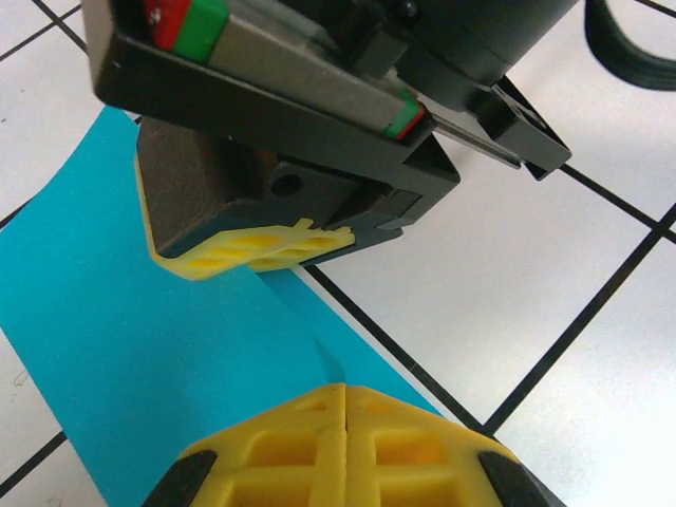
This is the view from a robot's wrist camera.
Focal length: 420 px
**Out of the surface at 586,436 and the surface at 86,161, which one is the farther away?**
surface at 86,161

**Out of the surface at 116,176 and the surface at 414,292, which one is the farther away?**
surface at 116,176

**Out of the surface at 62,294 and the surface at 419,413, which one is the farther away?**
surface at 62,294

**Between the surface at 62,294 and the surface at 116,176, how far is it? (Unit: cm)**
5.6

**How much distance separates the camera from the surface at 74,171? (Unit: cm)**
19.3

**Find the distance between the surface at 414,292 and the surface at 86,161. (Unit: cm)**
16.2

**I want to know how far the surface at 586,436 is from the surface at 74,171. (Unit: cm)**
23.1

